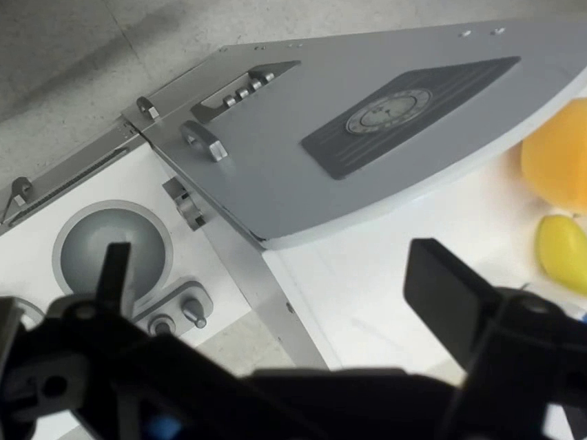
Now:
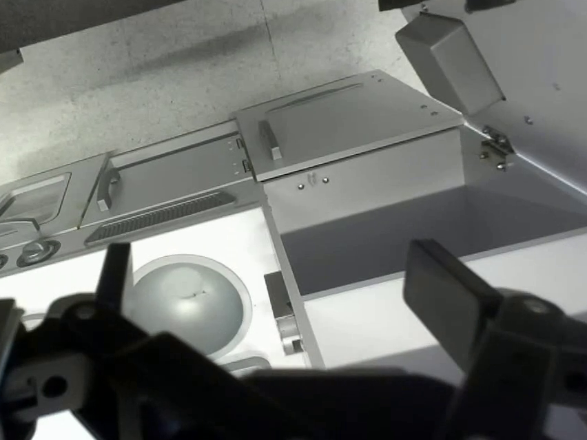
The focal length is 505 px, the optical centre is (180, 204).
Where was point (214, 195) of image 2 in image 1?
[110, 154]
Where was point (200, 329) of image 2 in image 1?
[134, 273]
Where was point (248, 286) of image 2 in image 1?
[160, 216]
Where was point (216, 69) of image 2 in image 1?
[94, 83]
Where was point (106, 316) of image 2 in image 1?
on the gripper
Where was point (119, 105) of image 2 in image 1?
[17, 137]
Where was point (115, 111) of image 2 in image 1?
[15, 144]
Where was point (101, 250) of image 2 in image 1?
[25, 220]
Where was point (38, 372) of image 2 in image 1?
on the gripper
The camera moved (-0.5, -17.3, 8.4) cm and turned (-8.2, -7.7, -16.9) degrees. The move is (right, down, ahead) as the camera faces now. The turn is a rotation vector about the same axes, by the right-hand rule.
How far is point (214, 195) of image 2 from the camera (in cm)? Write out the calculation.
Match in image 1: (110, 154)
Lens distortion: small
With the camera's turn undone = (110, 154) rotated by (8.2, 7.7, 16.9) degrees = (205, 72)
Shift in y = 72 - 195 = -123 px
Pixels from centre = 72 - 204 = -132 px
Depth = (focal length × move down - pixels from centre × move ahead) / shift = (505 × (-17.3) - (-132) × 8.4) / (-123) = (-8736.5 - (-1108.8)) / (-123) = -7627.7 / (-123) = 62.0 cm
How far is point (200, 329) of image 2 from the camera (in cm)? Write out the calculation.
Match in image 1: (134, 273)
Lens distortion: small
With the camera's turn undone = (134, 273) rotated by (8.2, 7.7, 16.9) degrees = (194, 195)
Shift in y = 195 - 329 = -134 px
Pixels from centre = 195 - 204 = -9 px
Depth = (focal length × move down - pixels from centre × move ahead) / shift = (505 × (-17.3) - (-9) × 8.4) / (-134) = (-8736.5 - (-75.6)) / (-134) = -8660.9 / (-134) = 64.6 cm
